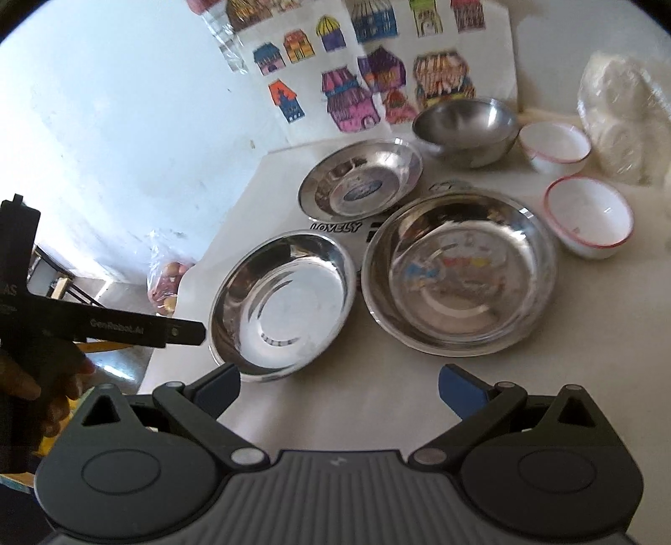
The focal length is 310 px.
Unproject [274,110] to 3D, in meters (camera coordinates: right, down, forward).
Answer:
(-0.113, -0.303, 0.449)

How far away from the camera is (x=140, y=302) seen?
162.7cm

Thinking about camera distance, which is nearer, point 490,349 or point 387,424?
point 490,349

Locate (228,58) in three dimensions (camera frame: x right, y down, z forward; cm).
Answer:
(-17.8, -36.4, 36.2)

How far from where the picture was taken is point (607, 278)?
0.227m

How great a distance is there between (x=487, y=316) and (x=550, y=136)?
0.241 metres

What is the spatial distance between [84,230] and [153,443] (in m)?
1.937

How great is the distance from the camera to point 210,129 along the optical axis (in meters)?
0.513

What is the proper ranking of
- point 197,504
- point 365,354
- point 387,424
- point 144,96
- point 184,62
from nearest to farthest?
point 197,504 < point 387,424 < point 365,354 < point 184,62 < point 144,96

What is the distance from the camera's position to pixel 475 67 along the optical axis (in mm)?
292

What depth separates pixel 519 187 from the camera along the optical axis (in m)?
0.312

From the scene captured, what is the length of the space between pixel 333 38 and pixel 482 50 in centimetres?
19.3

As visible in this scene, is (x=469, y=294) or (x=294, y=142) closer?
(x=469, y=294)

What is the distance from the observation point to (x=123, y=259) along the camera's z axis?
1.443 meters

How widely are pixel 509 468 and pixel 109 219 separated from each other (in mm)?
1498

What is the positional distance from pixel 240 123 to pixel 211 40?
176mm

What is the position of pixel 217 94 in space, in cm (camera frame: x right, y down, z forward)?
(-21.8, -34.4, 43.3)

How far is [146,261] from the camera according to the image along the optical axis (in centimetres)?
134.0

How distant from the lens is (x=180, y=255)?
1.117 meters

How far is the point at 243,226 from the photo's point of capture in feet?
1.643

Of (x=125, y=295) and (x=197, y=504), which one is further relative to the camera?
(x=125, y=295)

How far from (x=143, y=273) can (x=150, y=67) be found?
1420 millimetres

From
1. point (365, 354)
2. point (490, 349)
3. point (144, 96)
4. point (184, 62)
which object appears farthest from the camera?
point (144, 96)
